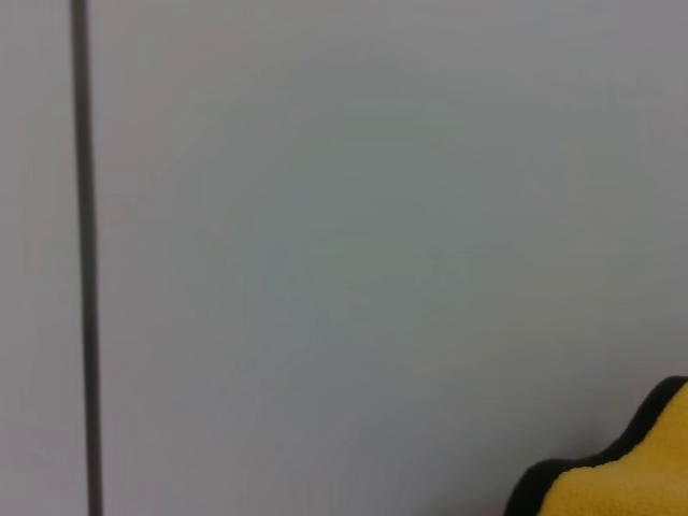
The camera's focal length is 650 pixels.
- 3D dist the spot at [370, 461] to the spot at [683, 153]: 8 inches
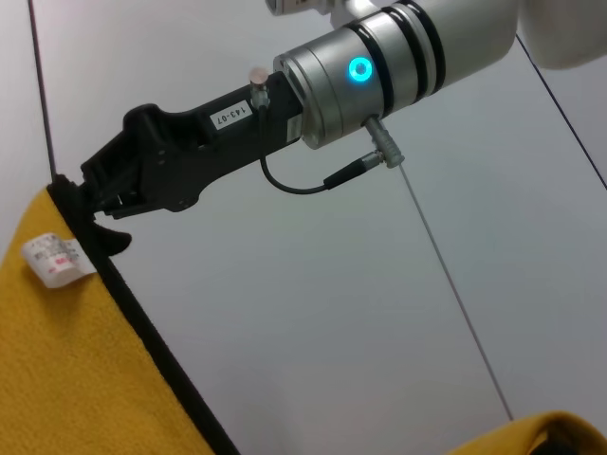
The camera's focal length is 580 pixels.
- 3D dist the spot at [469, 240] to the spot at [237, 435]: 13 inches
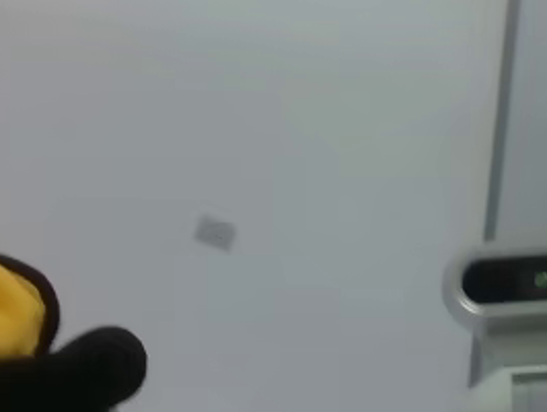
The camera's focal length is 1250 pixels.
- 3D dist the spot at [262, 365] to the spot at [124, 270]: 5 inches
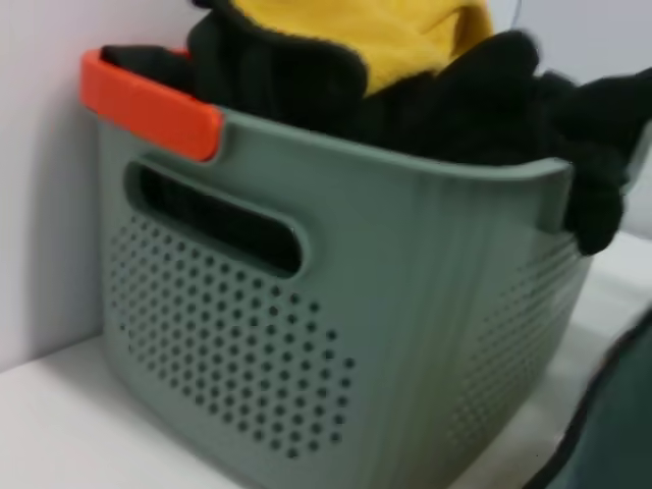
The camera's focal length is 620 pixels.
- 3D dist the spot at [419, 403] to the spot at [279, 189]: 4 inches
